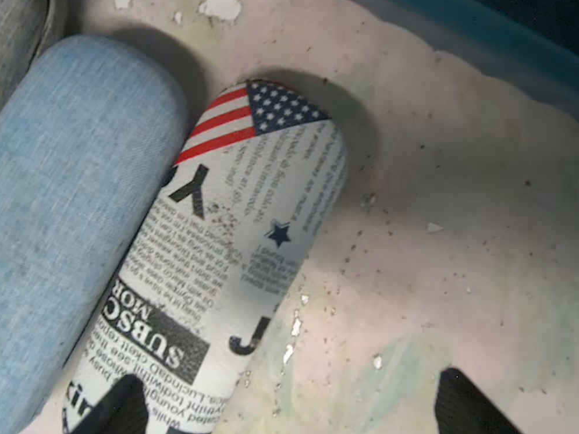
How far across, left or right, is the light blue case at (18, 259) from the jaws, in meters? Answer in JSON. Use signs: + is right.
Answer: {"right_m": -0.092}
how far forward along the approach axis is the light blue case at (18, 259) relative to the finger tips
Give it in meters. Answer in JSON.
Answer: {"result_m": 0.045}
